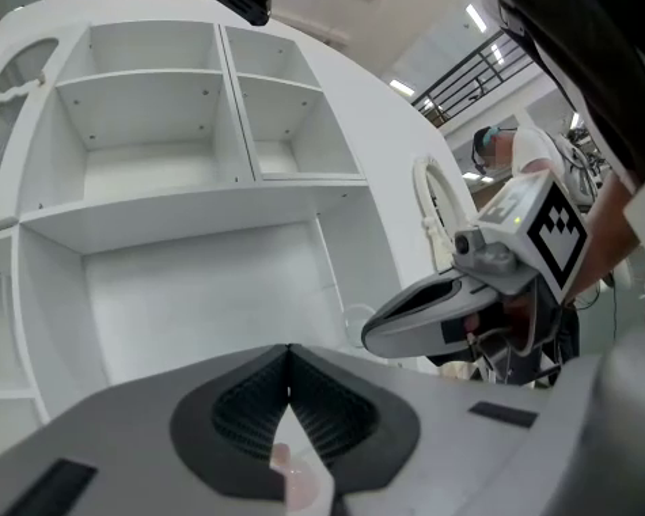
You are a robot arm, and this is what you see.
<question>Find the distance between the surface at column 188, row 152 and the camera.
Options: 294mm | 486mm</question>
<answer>486mm</answer>
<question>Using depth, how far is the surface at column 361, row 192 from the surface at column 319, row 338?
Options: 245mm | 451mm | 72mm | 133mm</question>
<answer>451mm</answer>
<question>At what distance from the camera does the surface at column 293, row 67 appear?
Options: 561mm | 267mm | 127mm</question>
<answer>561mm</answer>
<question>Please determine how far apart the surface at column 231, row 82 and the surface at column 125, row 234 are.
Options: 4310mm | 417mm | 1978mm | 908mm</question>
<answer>417mm</answer>
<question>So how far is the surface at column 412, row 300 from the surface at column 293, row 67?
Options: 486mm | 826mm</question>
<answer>826mm</answer>
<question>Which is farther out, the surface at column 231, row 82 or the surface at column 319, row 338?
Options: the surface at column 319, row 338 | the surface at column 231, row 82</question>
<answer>the surface at column 319, row 338</answer>
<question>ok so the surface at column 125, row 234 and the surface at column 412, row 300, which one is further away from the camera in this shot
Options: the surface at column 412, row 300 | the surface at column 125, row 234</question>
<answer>the surface at column 125, row 234</answer>
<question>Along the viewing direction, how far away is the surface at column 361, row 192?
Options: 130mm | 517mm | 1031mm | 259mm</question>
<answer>517mm</answer>
